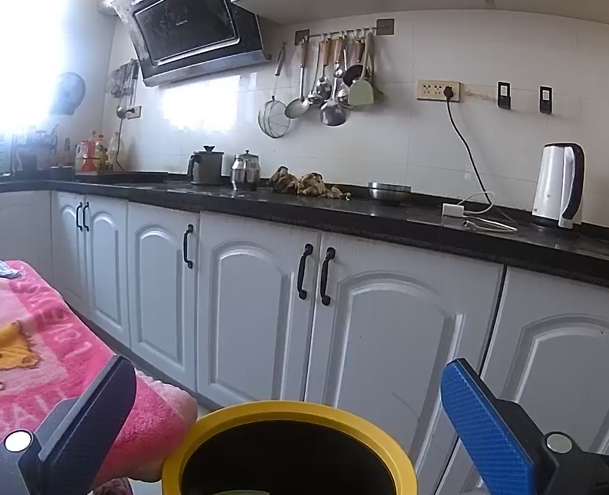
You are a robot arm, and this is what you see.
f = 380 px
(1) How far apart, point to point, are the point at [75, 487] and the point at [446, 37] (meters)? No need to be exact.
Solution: Close to 1.4 metres.
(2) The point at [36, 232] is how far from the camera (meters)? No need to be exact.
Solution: Around 1.6 metres.
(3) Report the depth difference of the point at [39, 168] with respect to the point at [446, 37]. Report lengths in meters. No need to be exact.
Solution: Around 0.8 metres deeper.
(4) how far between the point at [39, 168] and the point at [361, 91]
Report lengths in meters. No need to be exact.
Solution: It's about 2.0 metres.
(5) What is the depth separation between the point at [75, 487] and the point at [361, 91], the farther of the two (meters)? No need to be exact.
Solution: Just about 1.2 metres.
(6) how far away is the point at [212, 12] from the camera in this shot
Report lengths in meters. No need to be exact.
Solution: It's roughly 1.4 metres from the lens.
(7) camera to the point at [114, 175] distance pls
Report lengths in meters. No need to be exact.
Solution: I'd estimate 1.5 metres.
